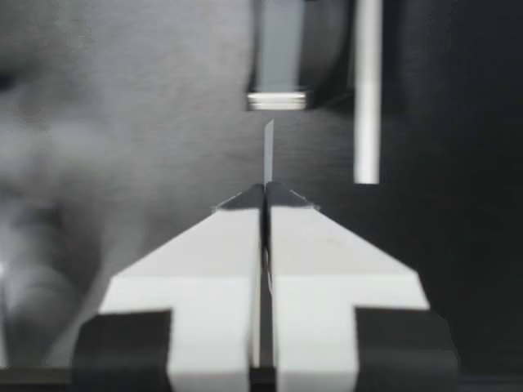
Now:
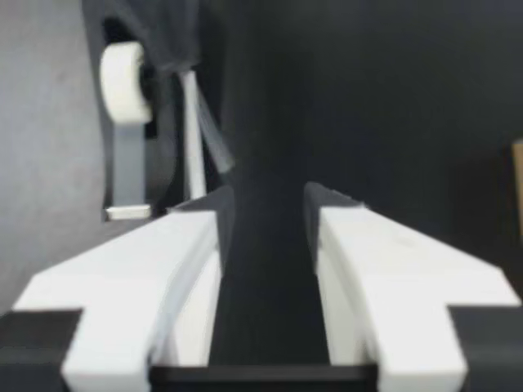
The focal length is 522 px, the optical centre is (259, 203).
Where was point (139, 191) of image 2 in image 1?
[291, 74]
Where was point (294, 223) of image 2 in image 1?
[495, 128]
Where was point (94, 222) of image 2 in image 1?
[237, 106]
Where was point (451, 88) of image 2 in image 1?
out of view
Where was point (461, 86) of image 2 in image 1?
out of view
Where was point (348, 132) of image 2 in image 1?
out of view
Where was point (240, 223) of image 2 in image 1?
[418, 122]
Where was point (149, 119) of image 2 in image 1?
out of view
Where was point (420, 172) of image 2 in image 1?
out of view
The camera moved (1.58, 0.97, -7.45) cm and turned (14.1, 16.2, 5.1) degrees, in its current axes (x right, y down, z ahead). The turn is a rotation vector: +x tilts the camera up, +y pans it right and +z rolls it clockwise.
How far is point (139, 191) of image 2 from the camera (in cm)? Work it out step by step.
In image 1: (291, 74)
Lens distortion: small
Corrected for the turn = (291, 74) rotated by (-14.1, -16.2, -5.1) degrees = (136, 208)
Parallax in y = 208 − 191 = 17 px
Pixels from centre = 208 − 203 = 5 px
Depth = (focal length × move down − pixels from centre × move ahead) / parallax = (522 × 0.97 − 5 × (-7.45)) / 17 = (506.34 − (-37.25)) / 17 = 543.59 / 17 = 32.0 cm
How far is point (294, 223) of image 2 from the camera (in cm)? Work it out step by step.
In image 1: (495, 128)
Lens distortion: small
Corrected for the turn = (495, 128) rotated by (-14.1, -16.2, -5.1) degrees = (331, 246)
Parallax in x = 331 − 294 = 37 px
Pixels from centre = 331 − 259 = 72 px
Depth = (focal length × move right − pixels from centre × move ahead) / parallax = (522 × 1.58 − 72 × (-7.45)) / 37 = (824.76 − (-536.4)) / 37 = 1361.16 / 37 = 36.8 cm
